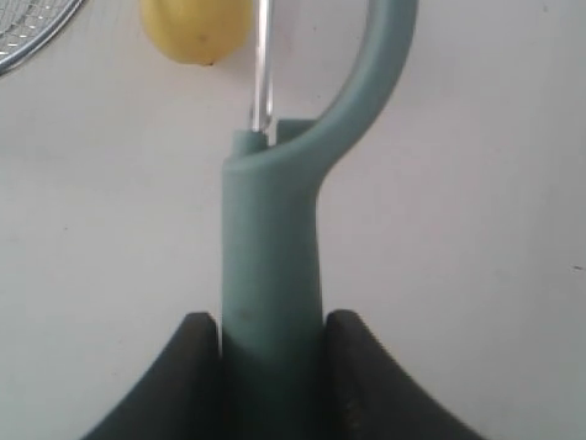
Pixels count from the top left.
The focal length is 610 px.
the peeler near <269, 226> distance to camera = 0.106 metres
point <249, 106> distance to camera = 0.334 metres
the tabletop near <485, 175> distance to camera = 0.344 metres
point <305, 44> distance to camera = 0.341 metres
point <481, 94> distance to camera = 0.348 metres
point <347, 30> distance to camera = 0.344 metres
